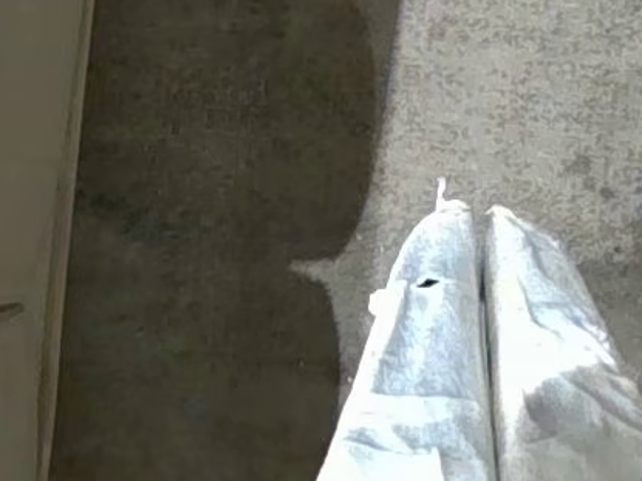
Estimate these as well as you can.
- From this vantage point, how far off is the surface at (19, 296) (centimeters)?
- 38.5 cm.
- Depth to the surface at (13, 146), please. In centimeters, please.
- 33.2 cm.
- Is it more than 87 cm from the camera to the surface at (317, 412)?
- No.
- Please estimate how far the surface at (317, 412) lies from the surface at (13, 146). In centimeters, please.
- 29.2 cm.
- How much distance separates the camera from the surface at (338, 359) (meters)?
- 0.574 m.
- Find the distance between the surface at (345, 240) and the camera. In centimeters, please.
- 57.4 cm.
